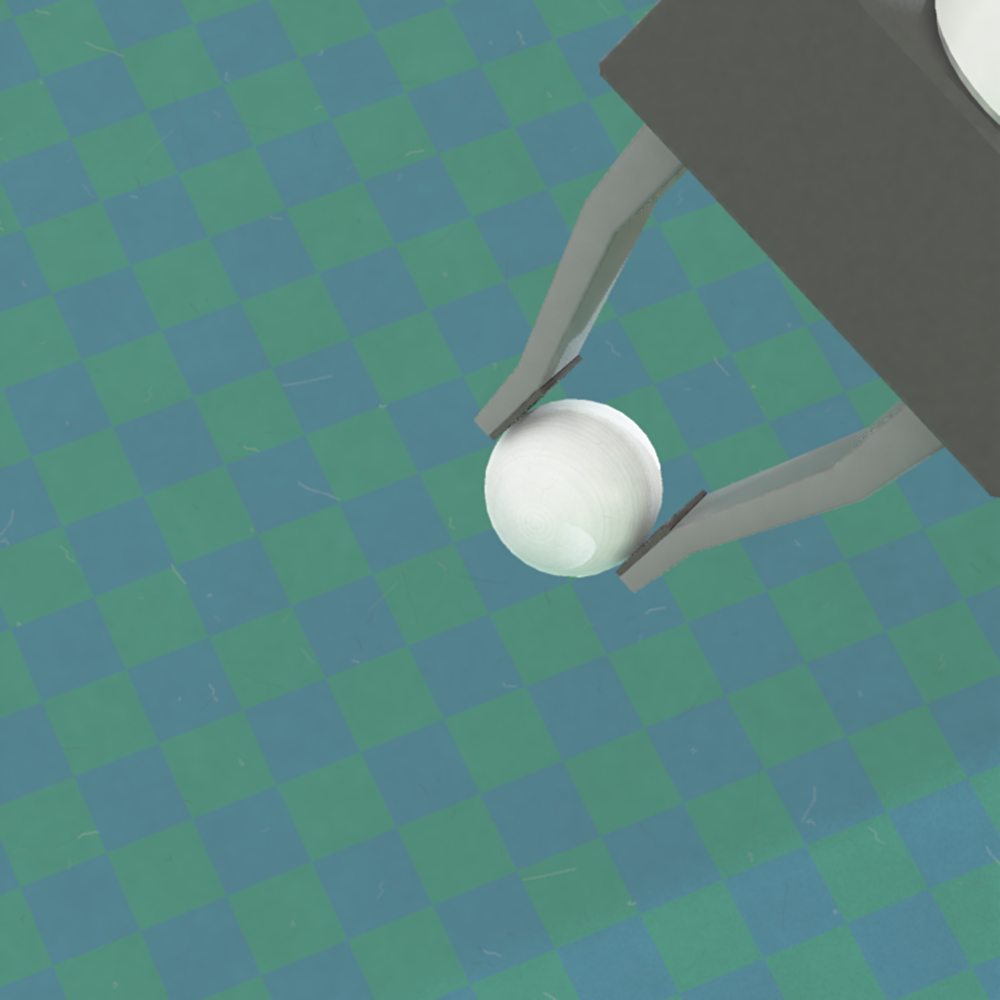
What does the ball at column 573, row 488 measure across?
Answer:
42 mm
From the camera, how far is the ball at column 573, row 488?
Answer:
863 mm
